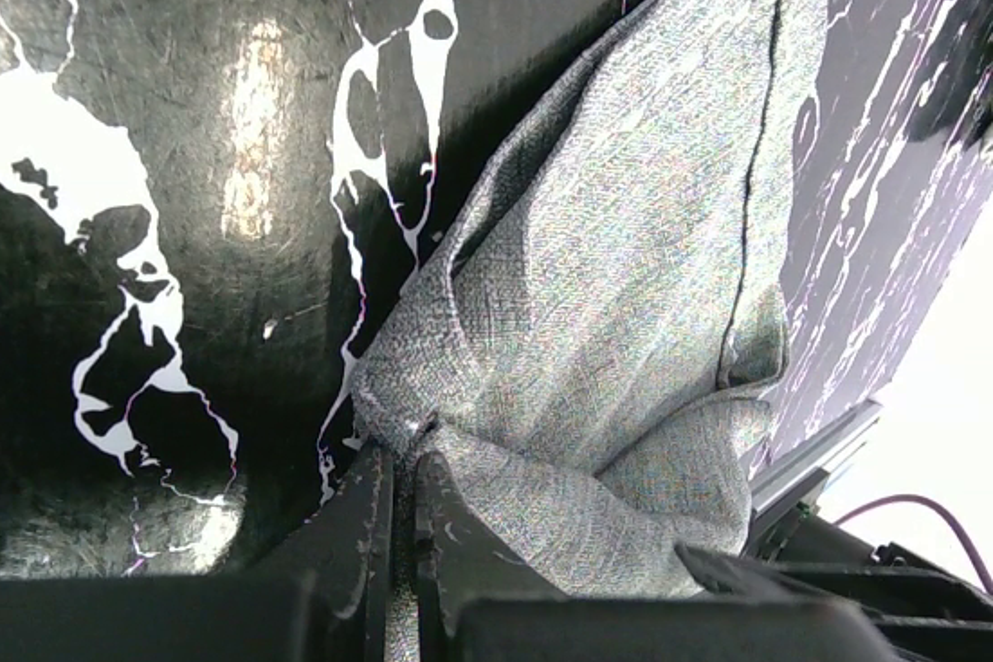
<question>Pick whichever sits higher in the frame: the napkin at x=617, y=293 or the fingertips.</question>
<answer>The napkin at x=617, y=293</answer>
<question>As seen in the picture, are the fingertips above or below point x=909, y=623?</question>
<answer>Above</answer>
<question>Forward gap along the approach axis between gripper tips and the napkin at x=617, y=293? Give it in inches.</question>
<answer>~2.4 inches</answer>
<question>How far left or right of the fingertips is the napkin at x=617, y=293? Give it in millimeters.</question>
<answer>Right by 57 millimeters</answer>
